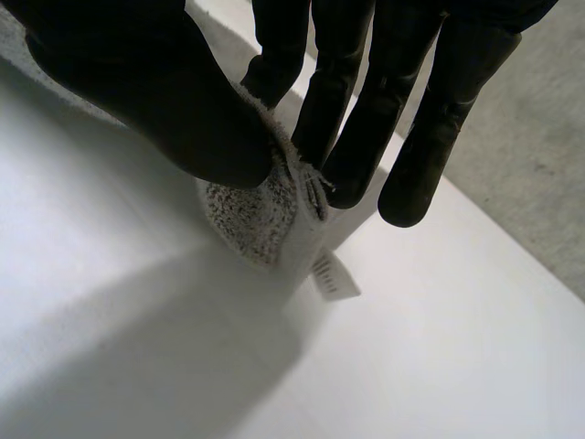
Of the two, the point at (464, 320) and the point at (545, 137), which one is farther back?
The point at (545, 137)
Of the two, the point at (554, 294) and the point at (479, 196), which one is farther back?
The point at (479, 196)
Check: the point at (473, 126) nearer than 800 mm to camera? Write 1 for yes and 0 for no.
1
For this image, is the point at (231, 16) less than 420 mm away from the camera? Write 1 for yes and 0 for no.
0
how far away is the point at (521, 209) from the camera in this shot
~585 mm
